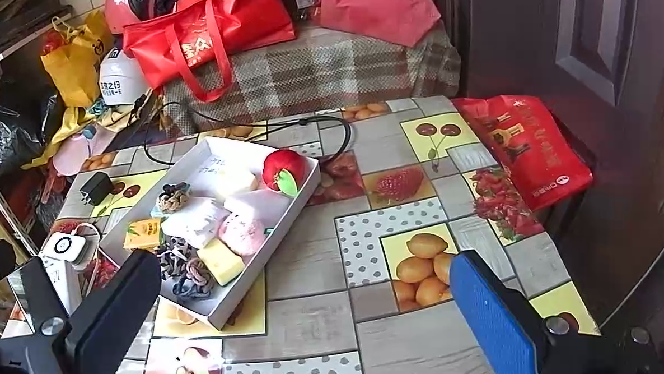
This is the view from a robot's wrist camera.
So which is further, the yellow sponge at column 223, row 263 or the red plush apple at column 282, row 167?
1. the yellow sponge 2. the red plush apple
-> 2. the red plush apple
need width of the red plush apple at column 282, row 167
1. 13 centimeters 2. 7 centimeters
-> 2. 7 centimeters
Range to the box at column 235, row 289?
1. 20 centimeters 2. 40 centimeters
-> 2. 40 centimeters
